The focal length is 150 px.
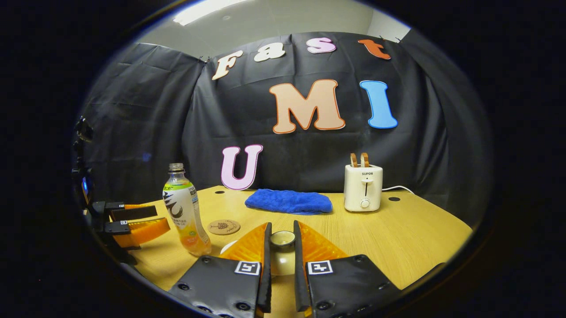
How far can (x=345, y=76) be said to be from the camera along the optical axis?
0.577 meters

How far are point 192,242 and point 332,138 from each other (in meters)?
0.669

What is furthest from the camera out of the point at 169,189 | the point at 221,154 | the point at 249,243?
the point at 221,154

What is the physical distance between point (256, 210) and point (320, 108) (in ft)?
1.953

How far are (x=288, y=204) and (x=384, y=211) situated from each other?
34.7 cm

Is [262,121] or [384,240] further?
[262,121]

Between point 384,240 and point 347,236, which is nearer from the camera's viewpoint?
point 384,240

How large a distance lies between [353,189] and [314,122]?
41.6 cm

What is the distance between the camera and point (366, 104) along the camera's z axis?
55.0cm

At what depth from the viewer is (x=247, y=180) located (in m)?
0.768

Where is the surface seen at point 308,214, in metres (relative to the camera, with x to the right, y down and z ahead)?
(0.082, 0.196, 0.430)

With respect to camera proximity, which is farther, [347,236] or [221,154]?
[221,154]

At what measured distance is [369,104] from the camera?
1.782 feet

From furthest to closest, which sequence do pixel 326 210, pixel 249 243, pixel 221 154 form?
pixel 221 154 → pixel 326 210 → pixel 249 243

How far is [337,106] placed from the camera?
607mm

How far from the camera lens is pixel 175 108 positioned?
0.827m

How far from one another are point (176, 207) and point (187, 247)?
94 mm

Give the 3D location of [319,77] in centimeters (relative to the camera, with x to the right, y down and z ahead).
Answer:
(19.5, -53.5, 63.3)

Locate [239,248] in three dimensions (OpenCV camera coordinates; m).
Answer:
(-0.031, 0.068, 0.077)

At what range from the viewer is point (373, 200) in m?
0.363

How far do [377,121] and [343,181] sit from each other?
370mm

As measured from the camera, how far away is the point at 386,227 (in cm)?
26.0

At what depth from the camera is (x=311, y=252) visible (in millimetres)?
73
